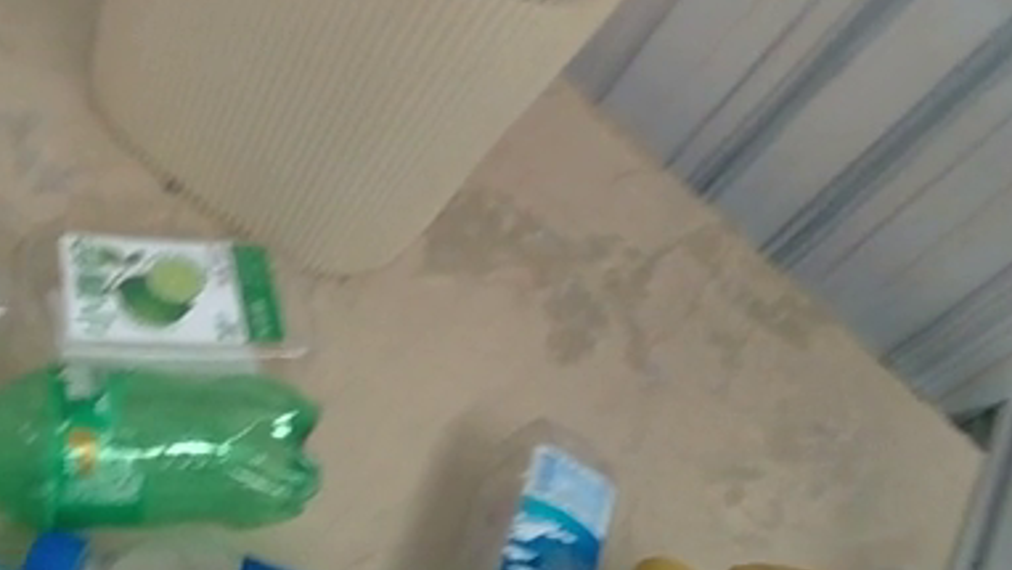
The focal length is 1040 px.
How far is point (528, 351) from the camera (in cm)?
55.9
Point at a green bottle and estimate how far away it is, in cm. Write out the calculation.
Pixel: (75, 446)
Edges: (96, 372), (96, 526)
Apparent size = 526 - 372 = 154 px
Actual size ≈ 5.5 cm
Distance from the camera = focal length × actual size / apparent size = 1040 × 5.5 / 154 = 37.1 cm
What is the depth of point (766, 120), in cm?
73.6
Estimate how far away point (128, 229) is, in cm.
50.3
